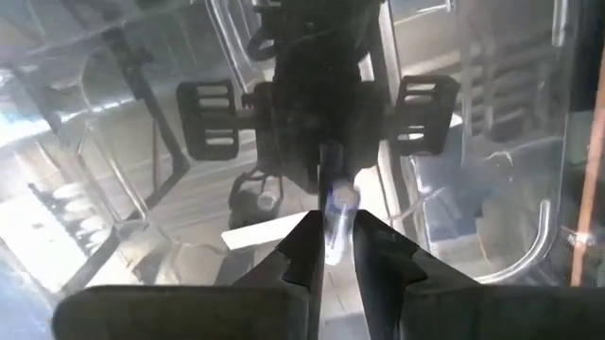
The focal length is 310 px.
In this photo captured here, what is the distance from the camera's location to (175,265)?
0.442 feet

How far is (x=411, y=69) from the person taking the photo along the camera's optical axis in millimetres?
101

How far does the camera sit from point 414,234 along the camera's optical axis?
0.421ft

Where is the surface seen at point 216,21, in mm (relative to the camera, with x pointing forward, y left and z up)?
(96, 29, 48)

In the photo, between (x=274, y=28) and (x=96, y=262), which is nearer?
(x=274, y=28)

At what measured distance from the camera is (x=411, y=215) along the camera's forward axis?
12.7cm

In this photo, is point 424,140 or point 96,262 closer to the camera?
point 424,140

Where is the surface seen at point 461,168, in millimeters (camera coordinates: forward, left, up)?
(117, -59, 1)

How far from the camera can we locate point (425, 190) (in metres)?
0.122

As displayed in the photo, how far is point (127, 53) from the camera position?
0.099m

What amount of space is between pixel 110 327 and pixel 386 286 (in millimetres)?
55

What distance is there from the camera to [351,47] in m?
0.100

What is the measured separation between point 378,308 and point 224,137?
0.077 m

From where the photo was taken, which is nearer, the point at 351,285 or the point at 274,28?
the point at 274,28

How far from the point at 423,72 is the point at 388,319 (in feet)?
0.253

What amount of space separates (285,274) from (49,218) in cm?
12.0

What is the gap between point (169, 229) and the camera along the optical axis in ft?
0.417

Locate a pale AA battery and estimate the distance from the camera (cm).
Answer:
(337, 219), 11.5 cm
